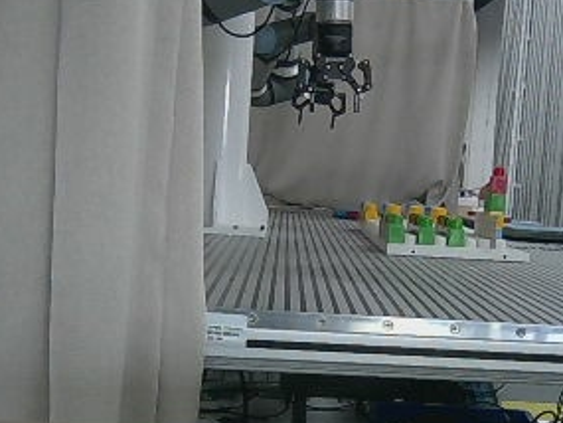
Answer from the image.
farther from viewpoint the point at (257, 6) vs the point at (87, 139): point at (257, 6)
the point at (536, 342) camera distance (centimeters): 106.1
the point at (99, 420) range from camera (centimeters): 97.7
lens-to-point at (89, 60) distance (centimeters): 100.1
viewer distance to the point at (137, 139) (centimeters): 102.3
